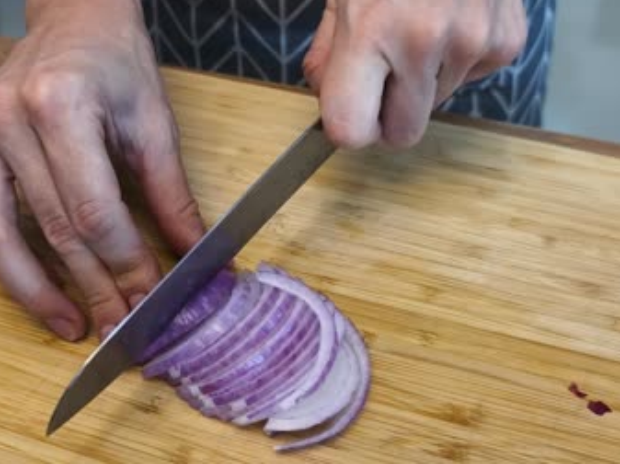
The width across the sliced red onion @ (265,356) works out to 67 mm.
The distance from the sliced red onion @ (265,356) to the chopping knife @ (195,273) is 47 mm.
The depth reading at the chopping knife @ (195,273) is 657 mm.
